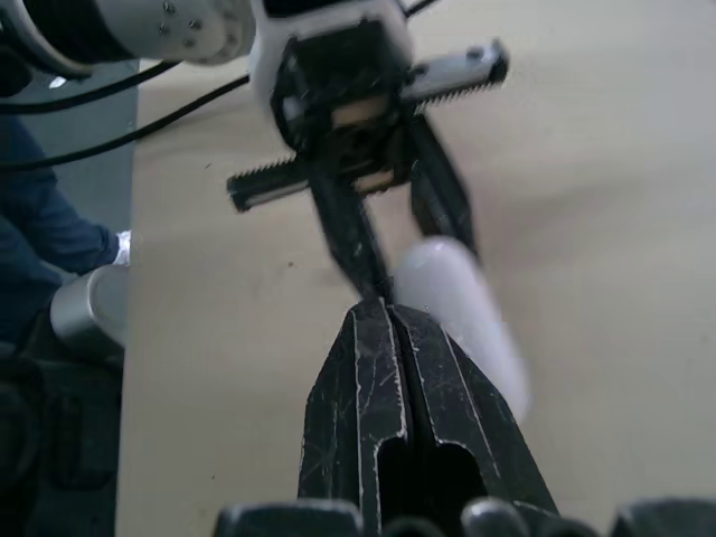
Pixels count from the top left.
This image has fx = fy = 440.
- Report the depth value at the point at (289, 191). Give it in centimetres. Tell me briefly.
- Looks like 17 centimetres.
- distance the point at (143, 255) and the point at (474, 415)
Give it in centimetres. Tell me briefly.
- Estimated: 22 centimetres.
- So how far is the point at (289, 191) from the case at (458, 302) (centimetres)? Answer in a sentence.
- They're about 9 centimetres apart.
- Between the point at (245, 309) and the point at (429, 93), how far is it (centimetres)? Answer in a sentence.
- That's roughly 13 centimetres.
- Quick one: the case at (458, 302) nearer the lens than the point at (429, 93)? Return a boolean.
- true
